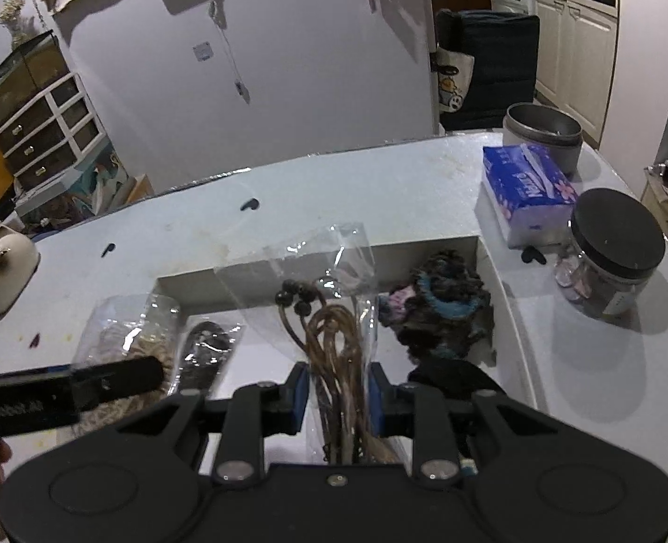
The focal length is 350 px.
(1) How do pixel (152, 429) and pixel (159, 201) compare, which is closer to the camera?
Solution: Pixel (152, 429)
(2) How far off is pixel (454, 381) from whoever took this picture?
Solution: About 21.7 cm
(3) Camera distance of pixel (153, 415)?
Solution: About 7.4 cm
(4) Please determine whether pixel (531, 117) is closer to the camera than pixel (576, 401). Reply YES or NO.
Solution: NO
